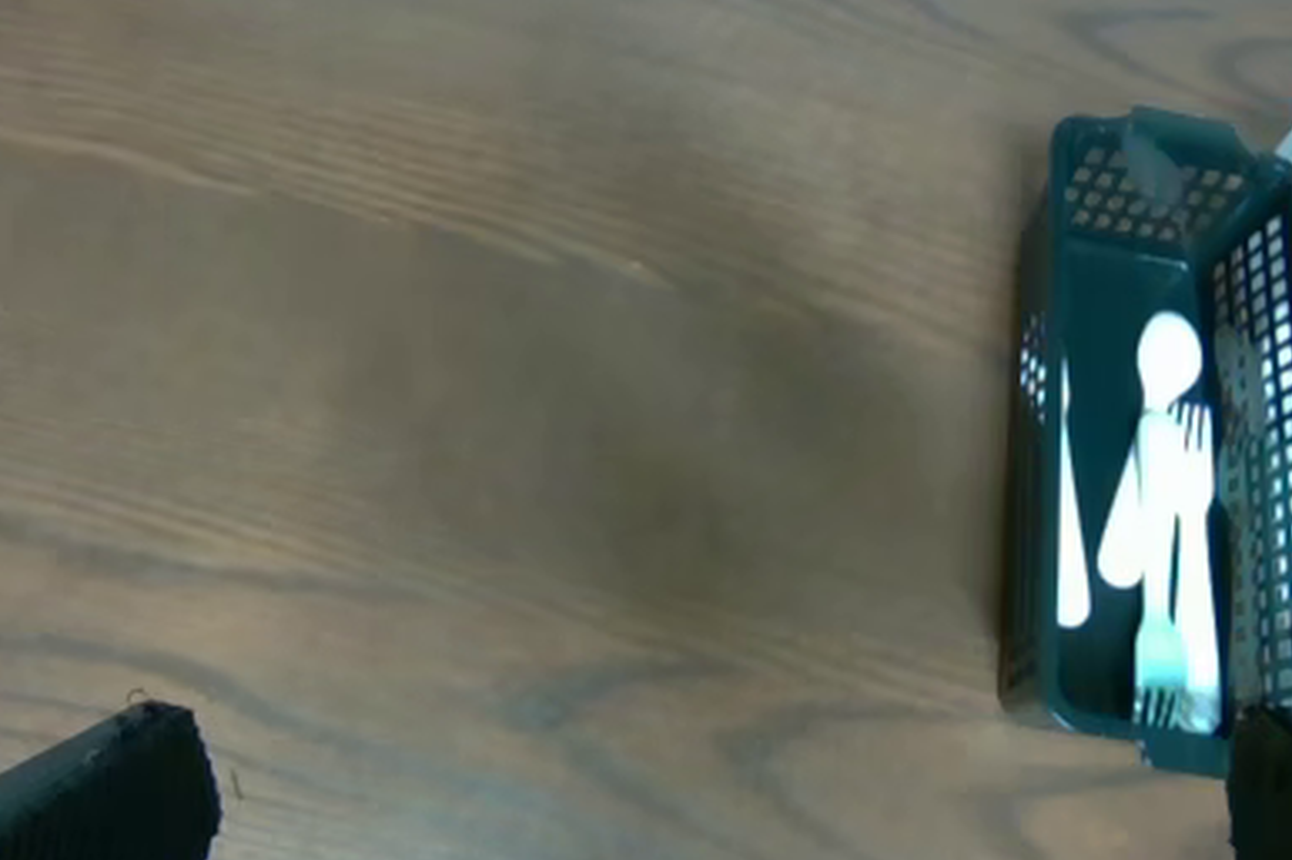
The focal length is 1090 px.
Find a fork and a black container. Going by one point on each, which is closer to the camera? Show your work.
Fork: pixel (1156, 650), depth ~ 49.3 cm
Black container: pixel (1173, 215), depth ~ 56.4 cm
Depths: 49.3 < 56.4
Answer: fork
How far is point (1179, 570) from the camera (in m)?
0.513
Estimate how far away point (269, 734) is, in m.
0.455
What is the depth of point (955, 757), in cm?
47.8
